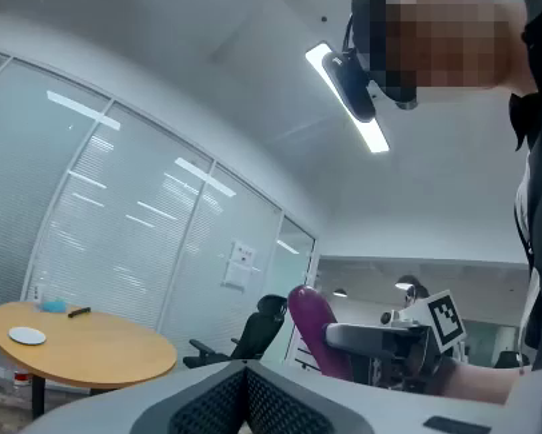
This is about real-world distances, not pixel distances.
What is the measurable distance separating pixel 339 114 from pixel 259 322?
228.9 centimetres

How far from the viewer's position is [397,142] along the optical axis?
2528mm

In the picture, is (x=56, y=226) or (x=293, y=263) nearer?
(x=56, y=226)

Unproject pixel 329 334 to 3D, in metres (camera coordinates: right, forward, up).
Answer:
(0.062, 0.181, -0.116)

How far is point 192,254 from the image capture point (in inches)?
68.10

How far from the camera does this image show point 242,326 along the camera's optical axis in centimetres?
202.2

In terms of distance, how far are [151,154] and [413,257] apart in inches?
122.06

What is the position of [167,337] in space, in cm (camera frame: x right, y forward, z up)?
(-90.1, 141.2, -103.9)

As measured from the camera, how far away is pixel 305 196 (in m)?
3.128

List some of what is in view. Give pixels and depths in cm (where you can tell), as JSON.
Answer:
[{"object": "eggplant", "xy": [314, 323], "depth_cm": 19.1}, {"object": "white plate", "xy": [27, 335]}]

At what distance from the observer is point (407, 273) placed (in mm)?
3193

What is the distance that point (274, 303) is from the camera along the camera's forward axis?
4.556 feet

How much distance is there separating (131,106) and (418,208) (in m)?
3.486

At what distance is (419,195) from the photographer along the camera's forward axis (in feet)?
8.701

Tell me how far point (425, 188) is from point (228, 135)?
8.968 feet

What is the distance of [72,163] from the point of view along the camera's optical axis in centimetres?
110.1

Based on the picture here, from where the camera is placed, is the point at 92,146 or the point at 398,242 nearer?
the point at 92,146
